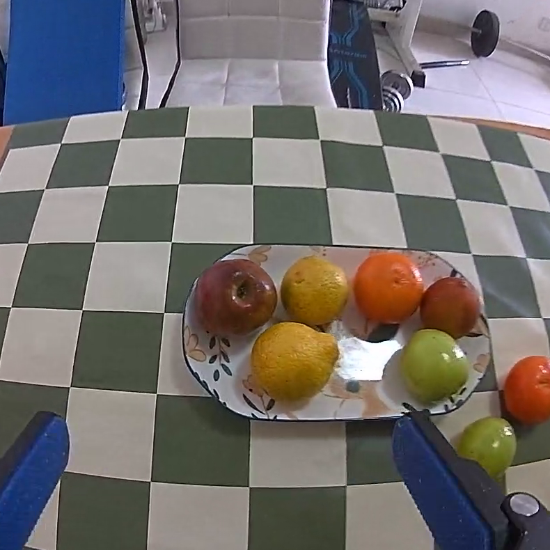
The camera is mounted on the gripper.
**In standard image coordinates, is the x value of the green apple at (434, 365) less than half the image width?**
no

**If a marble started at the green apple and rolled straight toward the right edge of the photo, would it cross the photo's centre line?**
no

